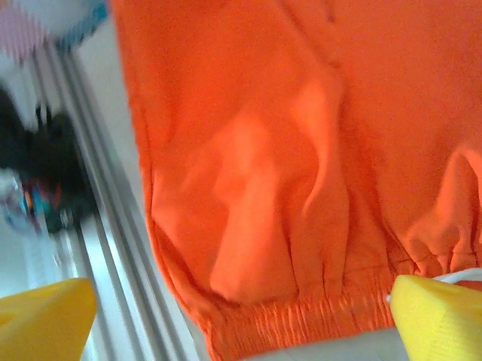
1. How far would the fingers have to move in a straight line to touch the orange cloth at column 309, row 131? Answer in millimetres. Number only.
194
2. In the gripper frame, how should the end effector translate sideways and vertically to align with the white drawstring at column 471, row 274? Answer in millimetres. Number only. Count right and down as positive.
145, 62
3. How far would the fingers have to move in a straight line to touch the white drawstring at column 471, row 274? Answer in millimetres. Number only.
174
